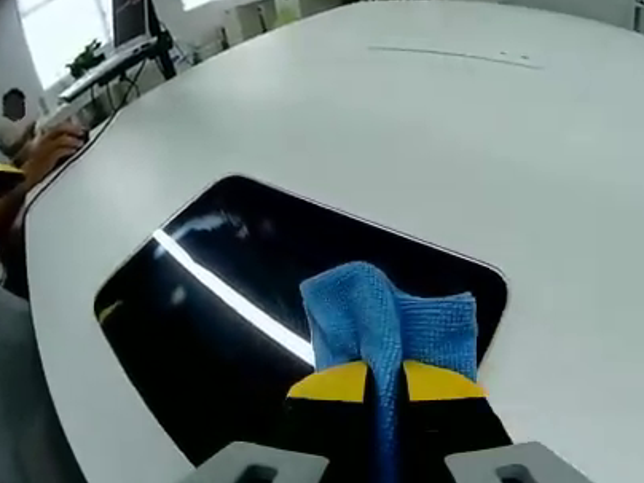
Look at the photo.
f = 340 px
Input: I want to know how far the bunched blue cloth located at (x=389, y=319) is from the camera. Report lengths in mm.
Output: 113
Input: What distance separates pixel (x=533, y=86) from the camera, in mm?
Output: 282
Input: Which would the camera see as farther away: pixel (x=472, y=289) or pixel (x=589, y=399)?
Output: pixel (x=472, y=289)
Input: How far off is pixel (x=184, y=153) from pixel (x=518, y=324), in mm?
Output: 344
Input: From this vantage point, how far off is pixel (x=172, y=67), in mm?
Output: 853
